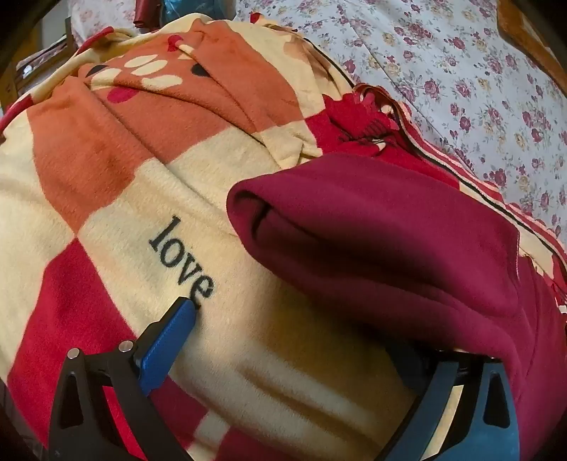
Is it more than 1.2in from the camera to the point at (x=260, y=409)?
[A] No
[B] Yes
B
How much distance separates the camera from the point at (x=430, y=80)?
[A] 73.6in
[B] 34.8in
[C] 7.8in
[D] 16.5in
C
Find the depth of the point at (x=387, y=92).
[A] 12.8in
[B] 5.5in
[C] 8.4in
C
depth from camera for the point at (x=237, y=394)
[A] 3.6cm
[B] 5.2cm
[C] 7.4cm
C
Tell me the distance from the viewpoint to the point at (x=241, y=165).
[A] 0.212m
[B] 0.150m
B
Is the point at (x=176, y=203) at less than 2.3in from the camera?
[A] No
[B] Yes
A
